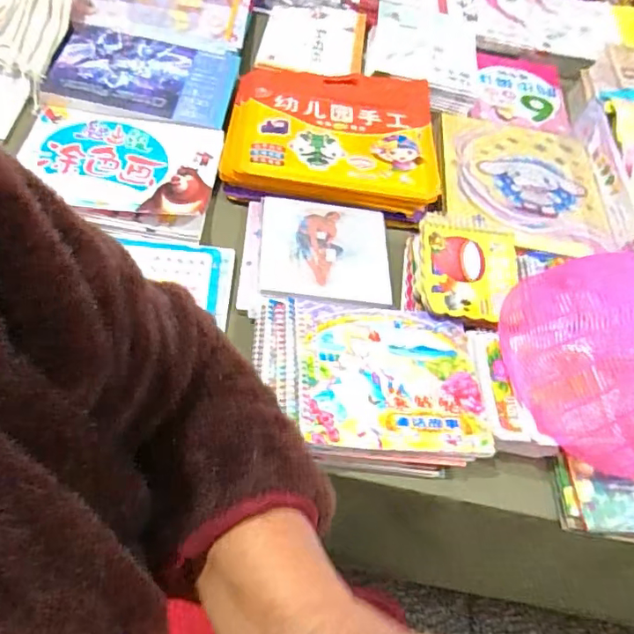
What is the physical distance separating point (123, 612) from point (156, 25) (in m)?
0.984

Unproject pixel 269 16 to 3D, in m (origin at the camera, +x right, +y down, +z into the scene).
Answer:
(-0.106, -0.590, 1.060)

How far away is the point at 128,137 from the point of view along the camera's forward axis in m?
0.780

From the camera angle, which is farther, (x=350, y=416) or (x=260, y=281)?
(x=260, y=281)

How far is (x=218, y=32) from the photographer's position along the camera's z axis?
933mm

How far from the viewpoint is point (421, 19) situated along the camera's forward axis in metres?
1.097

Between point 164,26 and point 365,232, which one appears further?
point 164,26

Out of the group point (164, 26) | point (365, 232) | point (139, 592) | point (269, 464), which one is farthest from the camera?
point (164, 26)

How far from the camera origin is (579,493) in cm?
63.4

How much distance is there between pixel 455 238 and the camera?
73.0 centimetres

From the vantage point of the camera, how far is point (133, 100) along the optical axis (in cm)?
80.3

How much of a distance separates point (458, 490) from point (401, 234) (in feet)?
1.268

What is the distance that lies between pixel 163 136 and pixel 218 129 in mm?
86

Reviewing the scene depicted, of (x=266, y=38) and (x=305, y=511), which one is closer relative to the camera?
(x=305, y=511)

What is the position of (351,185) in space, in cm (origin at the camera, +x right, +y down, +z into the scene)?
(4.0, -18.6, 77.8)

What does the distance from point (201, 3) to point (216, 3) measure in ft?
0.093

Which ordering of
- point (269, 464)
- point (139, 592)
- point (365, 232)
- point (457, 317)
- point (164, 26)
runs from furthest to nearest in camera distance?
point (164, 26) > point (365, 232) > point (457, 317) > point (269, 464) > point (139, 592)

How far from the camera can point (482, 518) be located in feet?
2.061

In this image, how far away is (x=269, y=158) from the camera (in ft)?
2.534

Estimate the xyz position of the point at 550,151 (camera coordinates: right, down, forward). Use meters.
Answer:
(0.376, -0.275, 0.965)

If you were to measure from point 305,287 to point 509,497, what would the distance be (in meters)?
0.341

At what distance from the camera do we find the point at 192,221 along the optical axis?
2.310 ft

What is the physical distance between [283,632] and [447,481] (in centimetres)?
42.9
